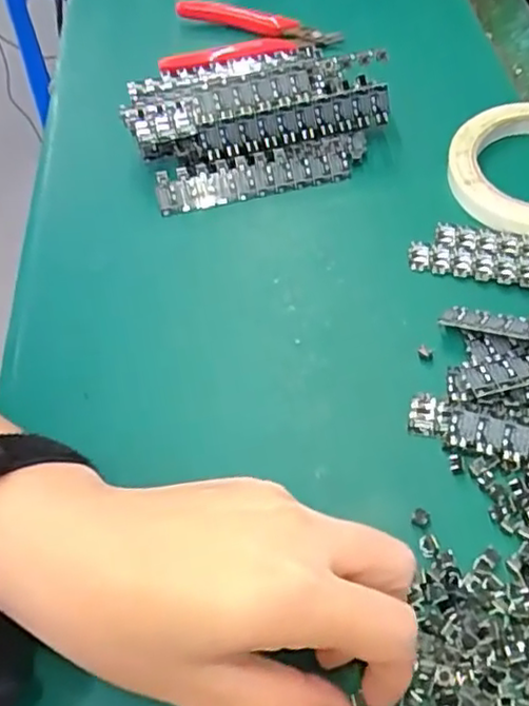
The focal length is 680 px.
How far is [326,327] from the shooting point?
330mm

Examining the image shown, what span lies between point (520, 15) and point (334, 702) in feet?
1.539

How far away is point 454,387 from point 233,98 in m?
0.205

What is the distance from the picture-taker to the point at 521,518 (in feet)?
0.843

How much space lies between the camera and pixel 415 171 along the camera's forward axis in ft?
1.255

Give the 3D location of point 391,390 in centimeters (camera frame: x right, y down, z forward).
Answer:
(5.9, 1.7, 30.7)

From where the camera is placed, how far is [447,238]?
0.348m

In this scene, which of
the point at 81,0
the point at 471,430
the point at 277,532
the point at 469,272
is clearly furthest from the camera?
the point at 81,0

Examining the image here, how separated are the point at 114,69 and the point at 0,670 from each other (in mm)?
646

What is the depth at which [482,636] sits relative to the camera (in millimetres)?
235

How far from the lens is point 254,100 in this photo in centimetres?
37.8

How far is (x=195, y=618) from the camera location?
198 mm

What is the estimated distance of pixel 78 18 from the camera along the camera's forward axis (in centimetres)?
68.8

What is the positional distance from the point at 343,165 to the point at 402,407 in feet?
0.526

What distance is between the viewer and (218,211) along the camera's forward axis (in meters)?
0.386

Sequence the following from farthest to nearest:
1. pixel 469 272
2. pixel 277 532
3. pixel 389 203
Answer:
pixel 389 203 > pixel 469 272 > pixel 277 532

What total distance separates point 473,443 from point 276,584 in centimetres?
11.7

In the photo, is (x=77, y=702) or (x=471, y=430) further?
(x=471, y=430)

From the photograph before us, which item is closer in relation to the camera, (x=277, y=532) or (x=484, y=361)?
(x=277, y=532)

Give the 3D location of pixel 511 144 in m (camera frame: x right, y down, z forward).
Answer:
(0.150, -0.127, 0.393)

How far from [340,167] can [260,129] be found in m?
0.050

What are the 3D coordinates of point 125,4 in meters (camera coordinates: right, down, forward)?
(-0.130, -0.331, 0.647)

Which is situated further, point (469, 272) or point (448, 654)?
point (469, 272)
